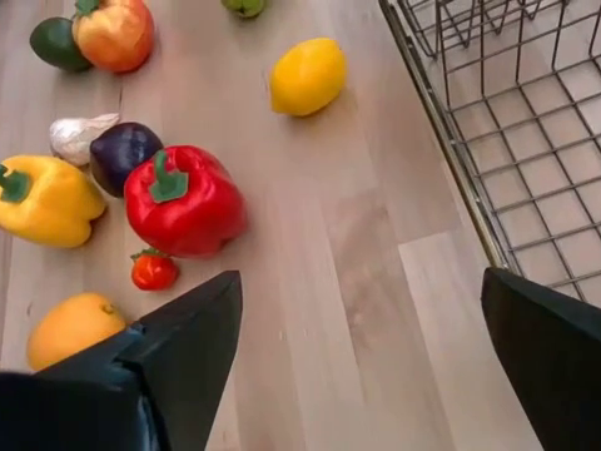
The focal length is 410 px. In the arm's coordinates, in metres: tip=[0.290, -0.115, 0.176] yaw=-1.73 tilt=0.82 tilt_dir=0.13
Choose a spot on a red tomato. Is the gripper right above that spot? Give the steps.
Red tomato: at (157, 271)
Going straight down, the gripper lands at: (416, 360)
Offset right in the image ~ -0.192 m
Offset up in the image ~ 0.069 m
Image right, in the arm's axes = (cos(yaw), sin(yaw)) = (cos(-1.73), sin(-1.73)) = (-0.159, -0.987)
Image up, in the arm's axes = (-sin(yaw), cos(yaw)) = (0.987, -0.159)
Move = offset right * image right + offset up * image up = -0.192 * (-0.159, -0.987) + 0.069 * (0.987, -0.159) = (0.099, 0.179) m
New position = tip + move = (0.290, -0.115) + (0.099, 0.179) = (0.389, 0.064) m
Distance to move = sqrt(0.099**2 + 0.179**2) = 0.205 m
Lined up (within 0.02 m)? 0.205 >= 0.02, so no
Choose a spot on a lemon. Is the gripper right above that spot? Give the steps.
Lemon: at (309, 73)
Going straight down, the gripper lands at: (416, 360)
Offset right in the image ~ -0.057 m
Offset up in the image ~ 0.208 m
Image right, in the arm's axes = (cos(yaw), sin(yaw)) = (cos(-1.73), sin(-1.73)) = (-0.159, -0.987)
Image up, in the arm's axes = (-sin(yaw), cos(yaw)) = (0.987, -0.159)
Move = offset right * image right + offset up * image up = -0.057 * (-0.159, -0.987) + 0.208 * (0.987, -0.159) = (0.214, 0.023) m
New position = tip + move = (0.290, -0.115) + (0.214, 0.023) = (0.504, -0.092) m
Distance to move = sqrt(0.214**2 + 0.023**2) = 0.215 m
Lined up (within 0.02 m)? 0.215 >= 0.02, so no
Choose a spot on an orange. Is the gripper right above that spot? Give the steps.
Orange: at (84, 320)
Going straight down, the gripper lands at: (416, 360)
Offset right in the image ~ -0.237 m
Offset up in the image ~ 0.030 m
Image right, in the arm's axes = (cos(yaw), sin(yaw)) = (cos(-1.73), sin(-1.73)) = (-0.159, -0.987)
Image up, in the arm's axes = (-sin(yaw), cos(yaw)) = (0.987, -0.159)
Move = offset right * image right + offset up * image up = -0.237 * (-0.159, -0.987) + 0.030 * (0.987, -0.159) = (0.067, 0.229) m
New position = tip + move = (0.290, -0.115) + (0.067, 0.229) = (0.357, 0.114) m
Distance to move = sqrt(0.067**2 + 0.229**2) = 0.239 m
Lined up (within 0.02 m)? 0.239 >= 0.02, so no
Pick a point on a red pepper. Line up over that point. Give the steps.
Red pepper: at (184, 201)
Going straight down, the gripper lands at: (416, 360)
Offset right in the image ~ -0.137 m
Offset up in the image ~ 0.098 m
Image right, in the arm's axes = (cos(yaw), sin(yaw)) = (cos(-1.73), sin(-1.73)) = (-0.159, -0.987)
Image up, in the arm's axes = (-sin(yaw), cos(yaw)) = (0.987, -0.159)
Move = offset right * image right + offset up * image up = -0.137 * (-0.159, -0.987) + 0.098 * (0.987, -0.159) = (0.119, 0.120) m
New position = tip + move = (0.290, -0.115) + (0.119, 0.120) = (0.409, 0.005) m
Distance to move = sqrt(0.119**2 + 0.120**2) = 0.169 m
Lined up to begin with (within 0.02 m)? 0.169 >= 0.02, so no
